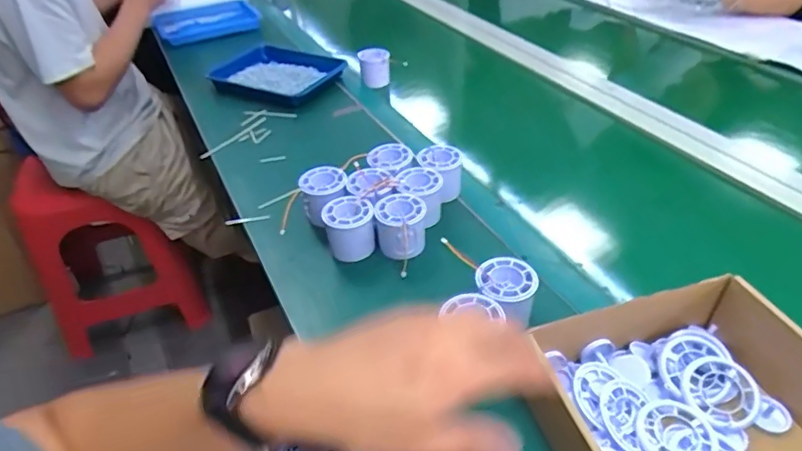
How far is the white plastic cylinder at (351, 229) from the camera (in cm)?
59.2
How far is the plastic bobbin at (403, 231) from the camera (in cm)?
58.8
